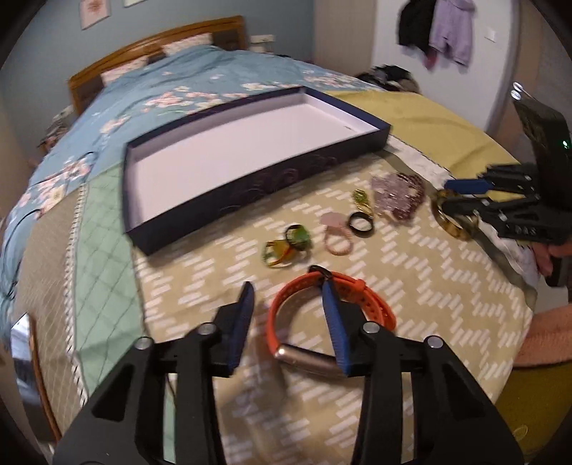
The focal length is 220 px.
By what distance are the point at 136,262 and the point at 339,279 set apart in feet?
0.519

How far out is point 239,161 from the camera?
0.228m

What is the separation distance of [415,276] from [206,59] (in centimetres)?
180.7

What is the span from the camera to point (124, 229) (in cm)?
13.3

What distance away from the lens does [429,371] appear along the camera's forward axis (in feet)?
0.168

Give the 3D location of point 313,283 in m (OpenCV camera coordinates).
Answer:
(0.017, 0.034, 0.140)

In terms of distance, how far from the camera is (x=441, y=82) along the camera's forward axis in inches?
40.15

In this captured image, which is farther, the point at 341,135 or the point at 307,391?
the point at 341,135

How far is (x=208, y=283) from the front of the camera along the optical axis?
14.2 cm

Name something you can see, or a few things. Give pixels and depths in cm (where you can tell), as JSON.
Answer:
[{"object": "empty dark blue box", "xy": [250, 200], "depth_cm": 18.6}, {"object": "orange watch band", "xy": [357, 300]}, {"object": "pink ring", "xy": [338, 243]}, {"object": "tortoiseshell bangle", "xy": [450, 223]}]

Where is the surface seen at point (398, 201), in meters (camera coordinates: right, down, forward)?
(0.106, -0.028, 0.193)

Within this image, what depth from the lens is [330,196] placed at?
196 mm

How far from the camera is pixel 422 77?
1141mm

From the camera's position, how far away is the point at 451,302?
129 mm

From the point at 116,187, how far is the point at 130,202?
0.069 m

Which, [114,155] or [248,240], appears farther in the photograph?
[114,155]

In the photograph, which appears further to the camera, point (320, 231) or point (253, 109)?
point (253, 109)

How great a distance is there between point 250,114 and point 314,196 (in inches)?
7.86
